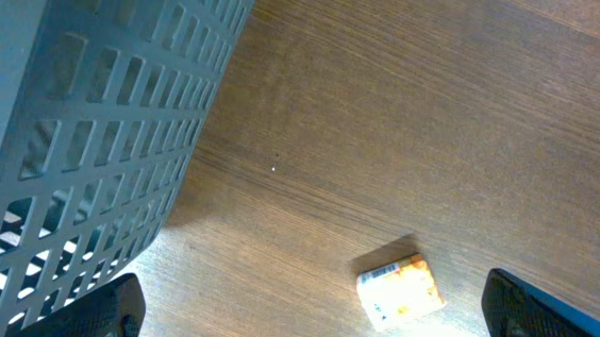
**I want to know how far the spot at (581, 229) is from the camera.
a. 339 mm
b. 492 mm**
a

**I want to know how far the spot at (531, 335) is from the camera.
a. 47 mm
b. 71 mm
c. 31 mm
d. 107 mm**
b

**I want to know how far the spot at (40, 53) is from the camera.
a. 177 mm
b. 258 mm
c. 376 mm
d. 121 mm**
d

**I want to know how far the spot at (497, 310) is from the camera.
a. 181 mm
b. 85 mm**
b

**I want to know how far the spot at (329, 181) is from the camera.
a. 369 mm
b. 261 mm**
a

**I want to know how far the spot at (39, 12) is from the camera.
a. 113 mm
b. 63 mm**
a

